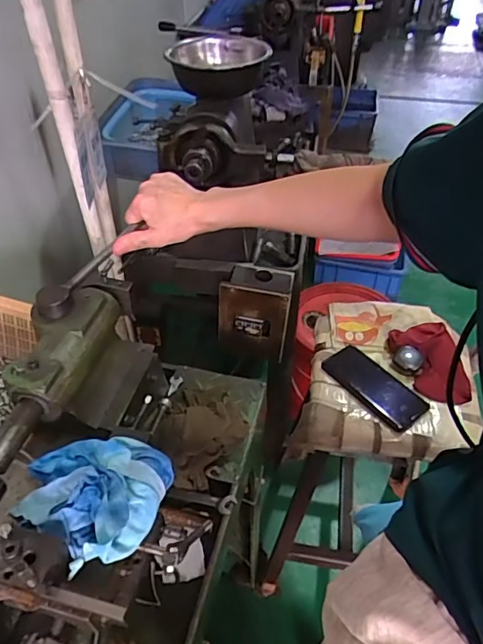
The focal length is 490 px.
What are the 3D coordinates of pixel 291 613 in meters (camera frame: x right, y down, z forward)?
(0.118, 0.691, 1.128)

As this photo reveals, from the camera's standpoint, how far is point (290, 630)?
1.105 metres

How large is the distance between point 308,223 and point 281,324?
1.484ft

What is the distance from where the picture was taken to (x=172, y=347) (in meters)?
1.105

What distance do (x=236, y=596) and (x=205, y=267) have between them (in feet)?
2.559

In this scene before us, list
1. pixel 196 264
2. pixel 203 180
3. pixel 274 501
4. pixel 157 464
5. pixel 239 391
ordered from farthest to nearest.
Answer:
pixel 274 501, pixel 196 264, pixel 203 180, pixel 239 391, pixel 157 464

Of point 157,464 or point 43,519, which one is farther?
point 157,464

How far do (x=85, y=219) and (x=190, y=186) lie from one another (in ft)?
1.003

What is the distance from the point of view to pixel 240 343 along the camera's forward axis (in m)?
0.988

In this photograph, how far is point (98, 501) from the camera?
37.1cm

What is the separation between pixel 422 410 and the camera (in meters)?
0.728

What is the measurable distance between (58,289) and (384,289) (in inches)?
62.88

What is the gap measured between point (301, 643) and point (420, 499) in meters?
0.869

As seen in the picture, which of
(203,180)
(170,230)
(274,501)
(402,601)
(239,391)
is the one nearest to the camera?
(402,601)

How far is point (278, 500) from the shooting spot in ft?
4.390

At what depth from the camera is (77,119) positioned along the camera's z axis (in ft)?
2.322

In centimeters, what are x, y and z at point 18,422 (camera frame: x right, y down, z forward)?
(-20.0, 9.1, 43.5)

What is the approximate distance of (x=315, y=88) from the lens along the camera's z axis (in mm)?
1665

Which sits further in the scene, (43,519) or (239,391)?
(239,391)

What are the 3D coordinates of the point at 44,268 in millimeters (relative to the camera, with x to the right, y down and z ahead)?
(-502, -134, 1257)

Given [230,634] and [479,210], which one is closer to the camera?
[479,210]

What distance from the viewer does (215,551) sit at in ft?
1.821

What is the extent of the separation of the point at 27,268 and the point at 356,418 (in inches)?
35.29
